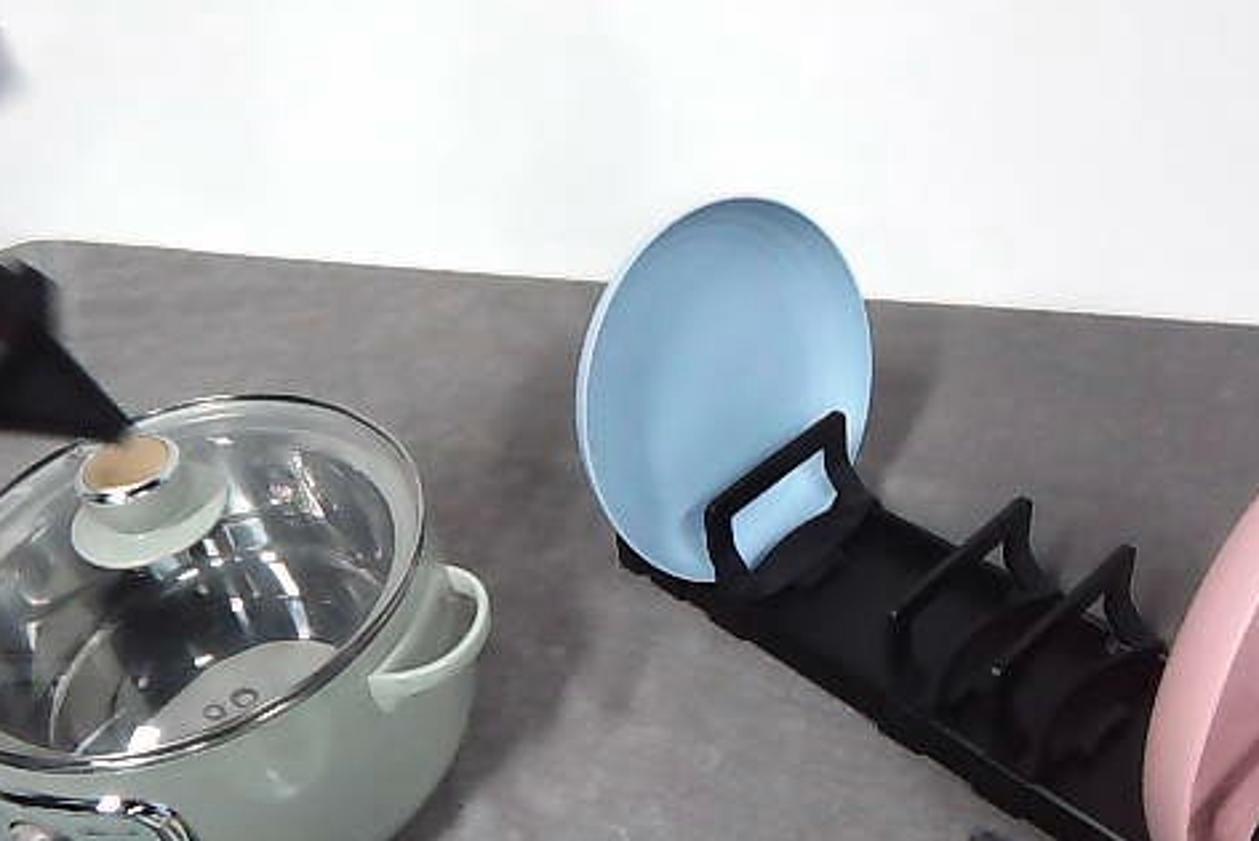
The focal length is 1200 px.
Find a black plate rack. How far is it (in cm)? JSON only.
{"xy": [956, 615], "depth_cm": 61.7}
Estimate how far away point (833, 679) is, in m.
0.609
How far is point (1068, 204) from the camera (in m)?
0.769
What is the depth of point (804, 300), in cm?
65.9
